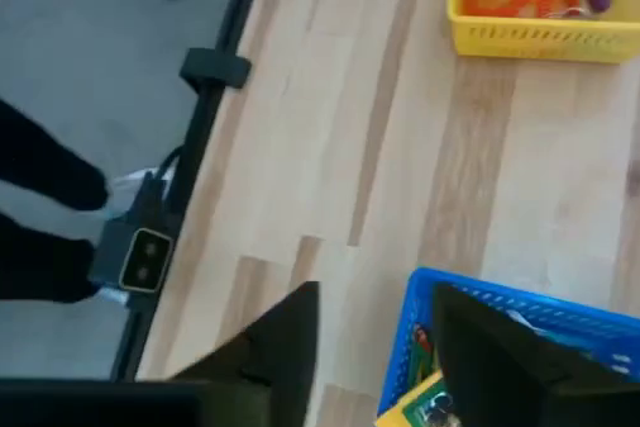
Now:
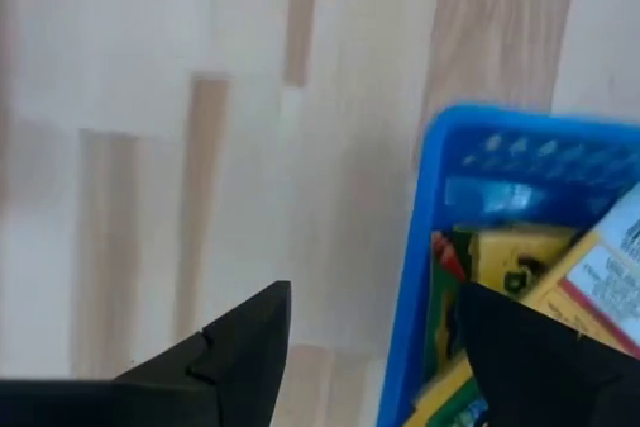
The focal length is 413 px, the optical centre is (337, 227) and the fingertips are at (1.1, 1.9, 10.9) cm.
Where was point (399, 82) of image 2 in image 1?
[405, 251]
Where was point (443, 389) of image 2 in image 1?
[414, 393]
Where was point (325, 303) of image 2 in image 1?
[355, 364]
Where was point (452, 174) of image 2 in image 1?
[420, 299]
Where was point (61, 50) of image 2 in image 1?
[240, 216]
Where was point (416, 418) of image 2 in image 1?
[396, 407]
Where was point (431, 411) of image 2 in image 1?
[406, 404]
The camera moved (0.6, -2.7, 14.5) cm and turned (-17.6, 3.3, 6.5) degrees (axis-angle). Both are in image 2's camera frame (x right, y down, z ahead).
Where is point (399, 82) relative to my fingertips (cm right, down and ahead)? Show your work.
Same point in image 1: (405, 251)
Lens distortion: small
Corrected for the turn = (405, 251) rotated by (17.6, -3.3, -6.5) degrees = (377, 116)
Shift in y = 116 - 82 = 34 px
Pixels from centre = 116 - 227 = -111 px
Depth = (focal length * move down - pixels from centre * move ahead) / shift = (413 * (-2.7) - (-111) * 14.5) / 34 = (-1115.1 - (-1609.5)) / 34 = 494.4 / 34 = 14.5 cm
Right of the camera = (x - centre x) * depth / focal length = (399 - 337) * 14.5 / 413 = 2.2 cm
Down from the camera = (y - centre y) * depth / focal length = (82 - 227) * 14.5 / 413 = -5.1 cm
From the fingertips = (right, down, depth) - fingertips = (2.2, -5.1, 14.5) - (1.1, 1.9, 10.9) = (1.1, -7.0, 3.6) cm
Between the fingers? no
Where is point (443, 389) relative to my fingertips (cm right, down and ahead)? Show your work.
Same point in image 1: (414, 393)
Lens distortion: small
Corrected for the turn = (414, 393) rotated by (17.6, -3.3, -6.5) degrees = (395, 250)
Shift in y = 250 - 389 = -139 px
Pixels from centre = 250 - 227 = 23 px
Depth = (focal length * move down - pixels from centre * move ahead) / shift = (413 * (-2.7) - 23 * 14.5) / (-139) = (-1115.1 - 333.5) / (-139) = -1448.6 / (-139) = 10.4 cm
Right of the camera = (x - centre x) * depth / focal length = (443 - 337) * 10.4 / 413 = 2.7 cm
Down from the camera = (y - centre y) * depth / focal length = (389 - 227) * 10.4 / 413 = 4.1 cm
From the fingertips = (right, down, depth) - fingertips = (2.7, 4.1, 10.4) - (1.1, 1.9, 10.9) = (1.6, 2.2, -0.5) cm
Between the fingers? no
